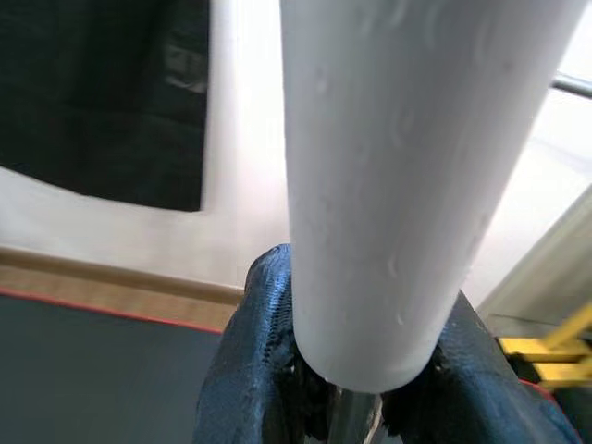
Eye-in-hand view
Comparing pixel (315, 416) with pixel (204, 240), the object at greater depth is pixel (204, 240).
When pixel (234, 330) and pixel (483, 30) are compared by distance to the camera, the closer is pixel (483, 30).
In this image, the depth of pixel (194, 47) is roughly 53.1 cm.
In camera coordinates, pixel (222, 128) has a depth of 65.1 cm.
From pixel (315, 416) to pixel (234, 330) it is 2.0 cm.
Measured in 3D, the distance from pixel (162, 278) to pixel (222, 128) is 46.8 cm.
By my estimate, pixel (162, 278) is 93.7 cm from the camera.
